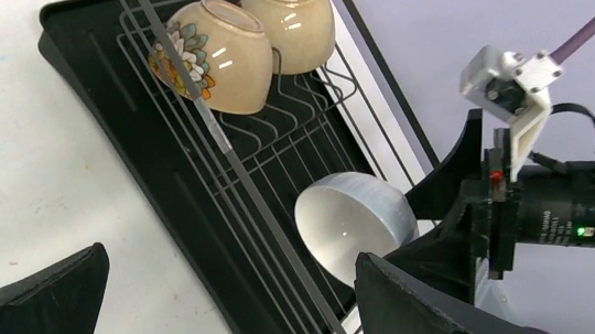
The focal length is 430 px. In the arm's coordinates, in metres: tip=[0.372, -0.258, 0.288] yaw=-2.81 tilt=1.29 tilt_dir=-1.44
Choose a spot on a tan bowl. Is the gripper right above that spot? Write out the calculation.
Tan bowl: pixel (220, 42)
Going straight down, the gripper lands at: (58, 316)
Gap right in the picture: about 0.059 m
Gap up in the picture: about 0.206 m
Picture right, in the arm's axes = (cos(yaw), sin(yaw)) = (cos(-2.81), sin(-2.81)) = (-0.946, -0.326)
Picture up, in the arm's axes = (-sin(yaw), cos(yaw)) = (0.326, -0.946)
Move = gap right * picture right + gap up * picture up = 0.059 * (-0.946, -0.326) + 0.206 * (0.326, -0.946) = (0.011, -0.214) m
New position = tip + move = (0.372, -0.258) + (0.011, -0.214) = (0.383, -0.472) m
Length of the move = sqrt(0.011^2 + (-0.214)^2) = 0.214 m
Lined up (within 0.02 m)? 0.214 >= 0.02, so no
